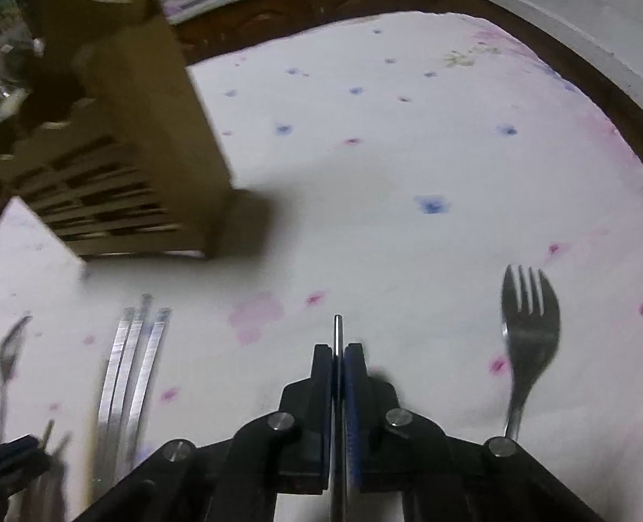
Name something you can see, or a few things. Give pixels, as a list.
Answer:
- metal chopstick (338, 329)

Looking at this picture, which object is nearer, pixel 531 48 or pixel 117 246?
pixel 117 246

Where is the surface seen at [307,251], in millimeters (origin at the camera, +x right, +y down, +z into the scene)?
(-7, -5, 180)

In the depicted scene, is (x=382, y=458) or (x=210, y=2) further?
(x=210, y=2)

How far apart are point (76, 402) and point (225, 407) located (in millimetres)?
112

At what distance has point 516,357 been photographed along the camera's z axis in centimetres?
12.0

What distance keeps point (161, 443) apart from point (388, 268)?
14.2 cm

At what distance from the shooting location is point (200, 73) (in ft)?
1.279

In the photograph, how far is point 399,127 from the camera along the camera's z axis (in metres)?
0.226

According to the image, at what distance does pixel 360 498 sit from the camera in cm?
10.5

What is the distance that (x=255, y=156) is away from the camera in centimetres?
24.3

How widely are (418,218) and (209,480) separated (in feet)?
0.511

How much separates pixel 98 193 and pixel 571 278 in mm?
254

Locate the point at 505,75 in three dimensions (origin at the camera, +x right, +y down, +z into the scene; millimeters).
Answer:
(169, -174, 244)

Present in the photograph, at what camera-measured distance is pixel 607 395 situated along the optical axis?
0.097 m

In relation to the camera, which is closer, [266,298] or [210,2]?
[266,298]

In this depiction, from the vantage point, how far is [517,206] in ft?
0.539

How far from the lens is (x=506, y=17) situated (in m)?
0.352
